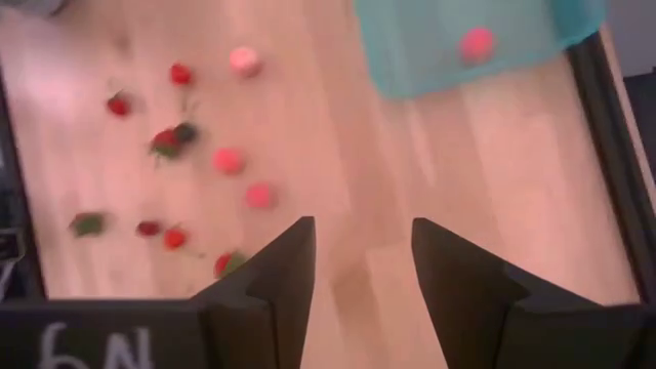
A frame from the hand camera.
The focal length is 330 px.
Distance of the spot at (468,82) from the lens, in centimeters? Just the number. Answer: 34.3
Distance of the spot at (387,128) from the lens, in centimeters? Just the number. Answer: 36.3
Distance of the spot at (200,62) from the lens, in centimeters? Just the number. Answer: 41.6
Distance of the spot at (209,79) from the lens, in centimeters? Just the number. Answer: 41.3
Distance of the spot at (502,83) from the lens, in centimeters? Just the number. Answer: 33.6
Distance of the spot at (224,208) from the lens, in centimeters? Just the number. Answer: 40.8
